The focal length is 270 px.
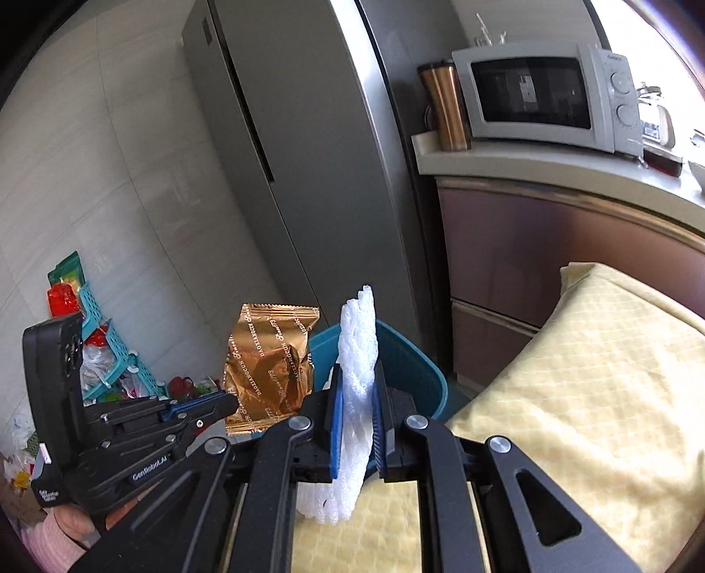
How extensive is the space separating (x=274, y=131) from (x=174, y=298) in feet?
2.971

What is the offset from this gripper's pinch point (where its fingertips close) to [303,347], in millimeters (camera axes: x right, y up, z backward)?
(-39, 5, -70)

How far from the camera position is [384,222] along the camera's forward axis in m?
0.562

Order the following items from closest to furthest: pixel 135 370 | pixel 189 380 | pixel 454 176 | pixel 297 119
pixel 454 176
pixel 297 119
pixel 135 370
pixel 189 380

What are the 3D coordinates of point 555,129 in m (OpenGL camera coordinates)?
(0.426, 0.373, -0.360)

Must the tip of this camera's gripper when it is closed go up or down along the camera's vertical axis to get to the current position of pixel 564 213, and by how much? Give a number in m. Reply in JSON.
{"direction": "up", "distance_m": 0.193}

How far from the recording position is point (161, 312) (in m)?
1.049

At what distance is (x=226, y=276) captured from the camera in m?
1.232

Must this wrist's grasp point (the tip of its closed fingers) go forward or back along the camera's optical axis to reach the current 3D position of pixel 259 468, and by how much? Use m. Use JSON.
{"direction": "back", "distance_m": 0.073}

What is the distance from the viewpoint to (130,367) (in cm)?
82.7

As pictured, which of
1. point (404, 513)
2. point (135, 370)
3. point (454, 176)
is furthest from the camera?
point (135, 370)

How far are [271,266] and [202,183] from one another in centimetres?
55.0

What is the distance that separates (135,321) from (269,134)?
1021mm

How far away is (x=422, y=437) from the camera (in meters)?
0.070

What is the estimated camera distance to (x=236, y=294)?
1296 mm

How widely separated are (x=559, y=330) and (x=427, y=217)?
1.529 feet

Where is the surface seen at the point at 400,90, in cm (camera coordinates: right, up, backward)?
(9.5, 44.6, -42.7)

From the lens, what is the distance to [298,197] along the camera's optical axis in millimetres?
744

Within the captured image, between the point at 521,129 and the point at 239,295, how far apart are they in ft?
4.439

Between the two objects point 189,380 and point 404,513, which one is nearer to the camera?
point 404,513

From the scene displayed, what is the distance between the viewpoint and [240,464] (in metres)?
0.064

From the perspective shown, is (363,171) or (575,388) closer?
(575,388)

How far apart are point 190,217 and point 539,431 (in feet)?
4.390

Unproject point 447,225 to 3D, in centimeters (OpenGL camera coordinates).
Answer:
(20.4, 17.6, -55.9)

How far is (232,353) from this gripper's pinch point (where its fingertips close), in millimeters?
111

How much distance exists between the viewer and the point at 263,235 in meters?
1.131

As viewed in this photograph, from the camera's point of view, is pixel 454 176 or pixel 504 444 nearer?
pixel 504 444
